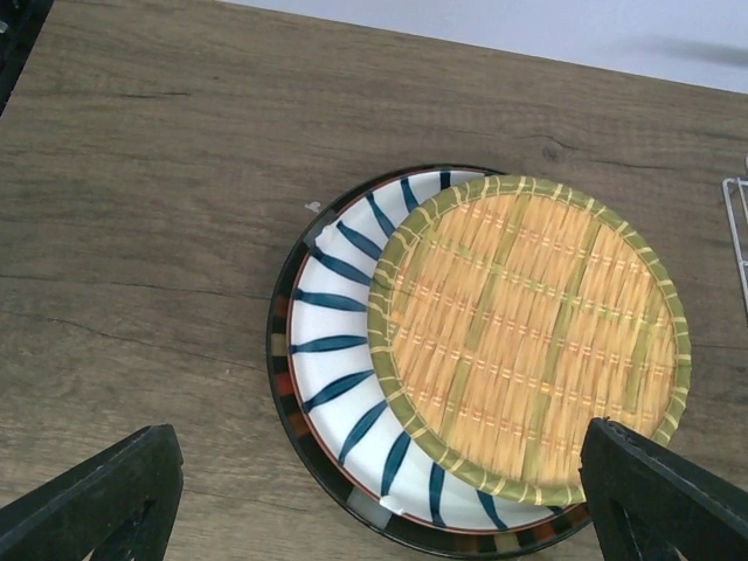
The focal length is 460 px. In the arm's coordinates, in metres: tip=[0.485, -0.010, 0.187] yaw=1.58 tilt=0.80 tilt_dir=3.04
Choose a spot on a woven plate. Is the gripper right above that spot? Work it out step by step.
Woven plate: pixel (526, 320)
Going straight down, the gripper lands at: (350, 455)
Gap right in the image: about 0.099 m
Gap up in the image: about 0.070 m
Image right, in the arm's axes = (cos(yaw), sin(yaw)) = (cos(1.58), sin(1.58)) = (-0.009, 1.000)
Image up, in the arm's axes = (-sin(yaw), cos(yaw)) = (-1.000, -0.009)
Move = gap right * image right + gap up * image up = 0.099 * (-0.009, 1.000) + 0.070 * (-1.000, -0.009) = (-0.071, 0.098) m
Target = tip + move = (0.485, -0.010) + (-0.071, 0.098) = (0.414, 0.088) m
Length of the move = sqrt((-0.071)^2 + 0.098^2) = 0.121 m
Lined up (within 0.02 m)? 0.121 >= 0.02, so no
